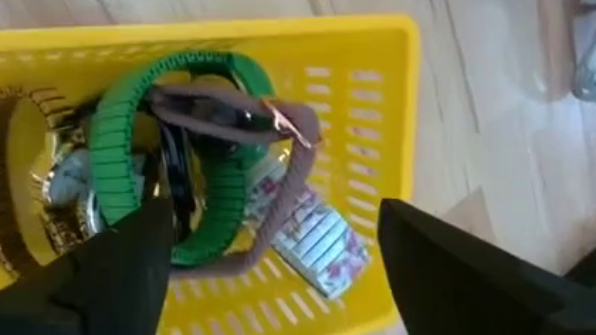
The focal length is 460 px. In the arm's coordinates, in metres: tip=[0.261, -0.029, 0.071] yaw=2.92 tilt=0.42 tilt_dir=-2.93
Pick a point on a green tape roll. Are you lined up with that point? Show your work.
Green tape roll: pixel (119, 124)
Spot straight below the gripper: (211, 168)
Offset right in the image ≈ -0.031 m
Offset up in the image ≈ 0.019 m
Image right, in the arm's axes = (cos(yaw), sin(yaw)) = (cos(2.92), sin(2.92)) = (-0.976, 0.220)
Image up, in the arm's axes = (-sin(yaw), cos(yaw)) = (-0.220, -0.976)
Move = offset right · image right + offset up · image up = -0.031 · (-0.976, 0.220) + 0.019 · (-0.220, -0.976) = (0.026, -0.025) m
Goal = tip + move = (0.261, -0.029) + (0.026, -0.025) = (0.287, -0.054) m
Distance to move = √(0.026² + (-0.025)²) = 0.036 m
Lined up (within 0.02 m)? 0.036 ≥ 0.02, so no
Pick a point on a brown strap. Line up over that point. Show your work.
Brown strap: pixel (297, 159)
Spot straight below the gripper: (211, 168)
Offset right in the image ≈ 0.017 m
Offset up in the image ≈ 0.008 m
Image right, in the arm's axes = (cos(yaw), sin(yaw)) = (cos(2.92), sin(2.92)) = (-0.976, 0.220)
Image up, in the arm's axes = (-sin(yaw), cos(yaw)) = (-0.220, -0.976)
Move = offset right · image right + offset up · image up = 0.017 · (-0.976, 0.220) + 0.008 · (-0.220, -0.976) = (-0.018, -0.004) m
Goal = tip + move = (0.261, -0.029) + (-0.018, -0.004) = (0.243, -0.033) m
Distance to move = √((-0.018)² + (-0.004)²) = 0.018 m
Lined up already (within 0.02 m)? 0.018 < 0.02, so yes
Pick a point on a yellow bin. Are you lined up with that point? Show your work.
Yellow bin: pixel (134, 41)
Spot straight below the gripper: (211, 168)
Offset right in the image ≈ -0.028 m
Offset up in the image ≈ 0.041 m
Image right, in the arm's axes = (cos(yaw), sin(yaw)) = (cos(2.92), sin(2.92)) = (-0.976, 0.220)
Image up, in the arm's axes = (-sin(yaw), cos(yaw)) = (-0.220, -0.976)
Move = offset right · image right + offset up · image up = -0.028 · (-0.976, 0.220) + 0.041 · (-0.220, -0.976) = (0.018, -0.046) m
Goal = tip + move = (0.261, -0.029) + (0.018, -0.046) = (0.279, -0.075) m
Distance to move = √(0.018² + (-0.046)²) = 0.049 m
Lined up (within 0.02 m)? 0.049 ≥ 0.02, so no
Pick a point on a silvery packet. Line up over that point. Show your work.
Silvery packet: pixel (315, 240)
Spot straight below the gripper: (211, 168)
Offset right in the image ≈ 0.032 m
Offset up in the image ≈ -0.025 m
Image right, in the arm's axes = (cos(yaw), sin(yaw)) = (cos(2.92), sin(2.92)) = (-0.976, 0.220)
Image up, in the arm's axes = (-sin(yaw), cos(yaw)) = (-0.220, -0.976)
Move = offset right · image right + offset up · image up = 0.032 · (-0.976, 0.220) + (-0.025) · (-0.220, -0.976) = (-0.026, 0.031) m
Goal = tip + move = (0.261, -0.029) + (-0.026, 0.031) = (0.235, 0.002) m
Distance to move = √((-0.026)² + 0.031²) = 0.040 m
Lined up already (within 0.02 m)? 0.040 ≥ 0.02, so no
